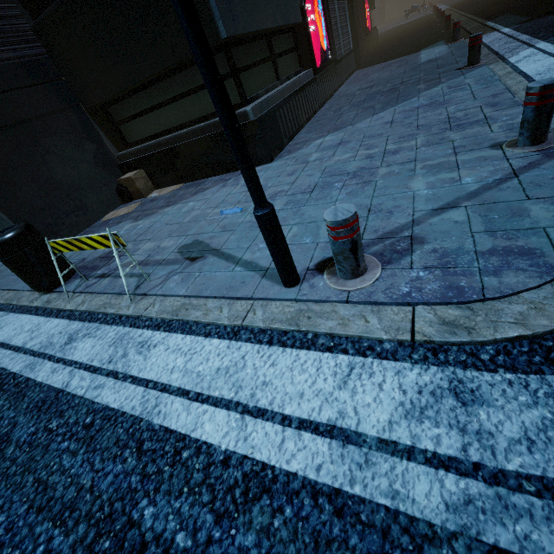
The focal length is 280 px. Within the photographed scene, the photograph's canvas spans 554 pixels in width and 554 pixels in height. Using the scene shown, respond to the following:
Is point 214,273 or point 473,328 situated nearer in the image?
point 473,328

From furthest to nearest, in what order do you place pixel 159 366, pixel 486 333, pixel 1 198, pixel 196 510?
pixel 1 198 > pixel 159 366 > pixel 486 333 > pixel 196 510

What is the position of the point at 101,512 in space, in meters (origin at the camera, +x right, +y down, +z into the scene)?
(-0.96, 1.28, 1.51)

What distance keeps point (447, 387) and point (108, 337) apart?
292 cm

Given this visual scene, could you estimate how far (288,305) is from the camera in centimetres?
225

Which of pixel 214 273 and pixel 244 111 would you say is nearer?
pixel 214 273

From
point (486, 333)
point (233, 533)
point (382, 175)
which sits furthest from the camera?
point (382, 175)

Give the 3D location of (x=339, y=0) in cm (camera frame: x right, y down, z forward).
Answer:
(228, -1004, 1005)

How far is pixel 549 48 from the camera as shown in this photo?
5473 millimetres

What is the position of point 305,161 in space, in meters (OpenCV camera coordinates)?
(0.51, -2.02, 4.84)

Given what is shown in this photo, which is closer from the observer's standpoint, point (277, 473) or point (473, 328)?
point (277, 473)

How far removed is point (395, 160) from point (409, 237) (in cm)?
182

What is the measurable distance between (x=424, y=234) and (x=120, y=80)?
6390 mm

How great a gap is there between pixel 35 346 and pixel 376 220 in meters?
3.93

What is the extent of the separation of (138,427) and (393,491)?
1.57m

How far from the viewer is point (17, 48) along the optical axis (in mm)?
5211

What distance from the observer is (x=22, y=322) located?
12.2ft

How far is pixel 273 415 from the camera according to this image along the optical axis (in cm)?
161

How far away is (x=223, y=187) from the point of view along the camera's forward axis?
17.3 feet

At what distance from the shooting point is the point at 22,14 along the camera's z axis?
207 inches

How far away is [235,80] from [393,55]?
1092 cm

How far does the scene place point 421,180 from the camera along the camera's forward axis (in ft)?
9.95

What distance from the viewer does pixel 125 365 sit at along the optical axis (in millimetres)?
2361
